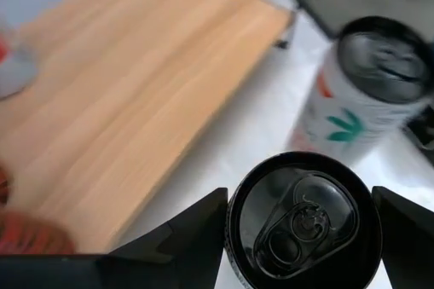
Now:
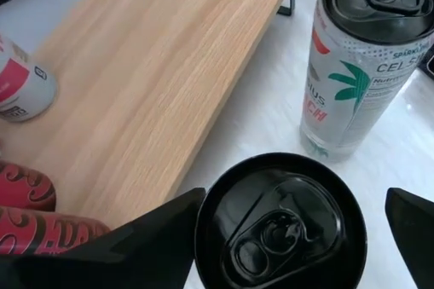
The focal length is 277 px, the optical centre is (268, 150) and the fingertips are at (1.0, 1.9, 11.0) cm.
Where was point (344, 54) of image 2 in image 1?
[346, 103]
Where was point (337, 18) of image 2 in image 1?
[347, 70]
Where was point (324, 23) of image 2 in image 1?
[332, 71]
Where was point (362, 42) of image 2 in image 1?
[365, 95]
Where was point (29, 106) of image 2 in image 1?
[1, 85]
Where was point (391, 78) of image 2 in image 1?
[382, 130]
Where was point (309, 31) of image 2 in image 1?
[308, 71]
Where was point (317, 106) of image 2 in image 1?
[307, 141]
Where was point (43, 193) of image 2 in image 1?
[0, 182]
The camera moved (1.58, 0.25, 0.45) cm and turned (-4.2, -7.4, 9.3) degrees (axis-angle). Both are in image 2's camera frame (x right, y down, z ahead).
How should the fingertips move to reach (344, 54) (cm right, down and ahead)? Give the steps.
Same point in image 1: (346, 103)
Lens distortion: small
Corrected for the turn = (346, 103) rotated by (4.2, 7.4, -9.3) degrees = (377, 63)
Parallax in x = 377 − 344 = 33 px
Pixels from centre = 377 − 268 = 109 px
Depth = (focal length × move right − pixels from centre × move ahead) / parallax = (277 × 1.58 − 109 × 0.45) / 33 = (437.66 − 49.05) / 33 = 388.61 / 33 = 11.8 cm
Right of the camera = (x − centre x) × depth / focal length = (344 − 268) × 11.8 / 277 = 3.2 cm
Down from the camera = (y − centre y) × depth / focal length = (54 − 150) × 11.8 / 277 = -4.1 cm
Offset = (right, down, depth) − fingertips = (3.2, -4.1, 11.8) − (1.0, 1.9, 11.0) = (2.2, -6.0, 0.8) cm
If I closed now, would that point be between the fingertips? no
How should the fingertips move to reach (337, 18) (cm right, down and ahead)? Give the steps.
Same point in image 1: (347, 70)
Lens distortion: small
Corrected for the turn = (347, 70) rotated by (4.2, 7.4, -9.3) degrees = (373, 28)
Parallax in x = 373 − 337 = 36 px
Pixels from centre = 373 − 268 = 105 px
Depth = (focal length × move right − pixels from centre × move ahead) / parallax = (277 × 1.58 − 105 × 0.45) / 36 = (437.66 − 47.25) / 36 = 390.41 / 36 = 10.8 cm
Right of the camera = (x − centre x) × depth / focal length = (337 − 268) × 10.8 / 277 = 2.7 cm
Down from the camera = (y − centre y) × depth / focal length = (18 − 150) × 10.8 / 277 = -5.1 cm
Offset = (right, down, depth) − fingertips = (2.7, -5.1, 10.8) − (1.0, 1.9, 11.0) = (1.7, -7.0, -0.2) cm
If I closed now, would that point be between the fingertips? no
